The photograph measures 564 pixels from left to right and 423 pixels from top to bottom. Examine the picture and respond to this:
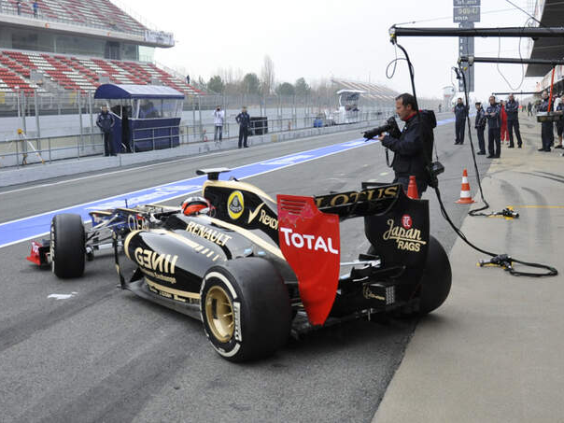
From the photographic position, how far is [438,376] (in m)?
4.14

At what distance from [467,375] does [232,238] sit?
2190 millimetres

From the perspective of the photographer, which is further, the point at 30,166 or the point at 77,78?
the point at 77,78

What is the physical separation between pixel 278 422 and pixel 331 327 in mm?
1594

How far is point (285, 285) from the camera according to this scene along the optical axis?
172 inches

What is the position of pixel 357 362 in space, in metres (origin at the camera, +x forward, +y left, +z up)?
(4.37, -0.52, -1.05)

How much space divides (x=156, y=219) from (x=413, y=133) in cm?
297

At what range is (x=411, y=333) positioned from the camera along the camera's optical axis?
4.94m

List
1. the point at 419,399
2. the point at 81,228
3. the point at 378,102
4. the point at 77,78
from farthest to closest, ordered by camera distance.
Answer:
1. the point at 378,102
2. the point at 77,78
3. the point at 81,228
4. the point at 419,399

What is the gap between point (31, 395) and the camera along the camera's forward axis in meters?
3.95

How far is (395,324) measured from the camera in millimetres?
5148

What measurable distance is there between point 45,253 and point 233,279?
3916 mm

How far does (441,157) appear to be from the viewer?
71.9 ft

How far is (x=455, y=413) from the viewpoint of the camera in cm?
360

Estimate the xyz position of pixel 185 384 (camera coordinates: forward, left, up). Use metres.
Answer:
(4.09, 0.63, -1.12)

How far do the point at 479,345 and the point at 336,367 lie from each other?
115cm

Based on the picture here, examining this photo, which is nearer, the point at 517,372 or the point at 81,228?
the point at 517,372

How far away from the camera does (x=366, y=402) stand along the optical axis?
3.78m

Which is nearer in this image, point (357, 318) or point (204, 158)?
point (357, 318)

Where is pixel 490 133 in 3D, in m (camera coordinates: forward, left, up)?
(20.85, -6.85, 2.57)

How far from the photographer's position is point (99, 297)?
6.12 metres

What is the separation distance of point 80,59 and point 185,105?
21290 millimetres

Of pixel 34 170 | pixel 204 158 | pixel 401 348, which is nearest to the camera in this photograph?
pixel 401 348
